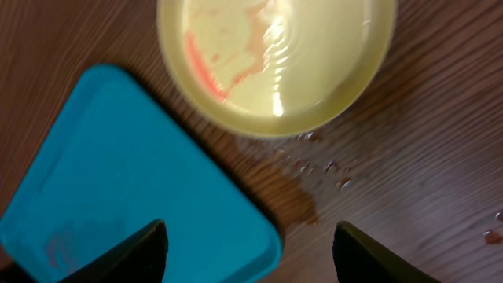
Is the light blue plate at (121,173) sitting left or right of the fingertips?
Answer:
Left.
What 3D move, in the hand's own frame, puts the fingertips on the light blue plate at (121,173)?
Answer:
Left: 16.2 cm / down: 9.9 cm / forward: 20.0 cm.
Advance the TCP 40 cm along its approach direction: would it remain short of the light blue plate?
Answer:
Nope.
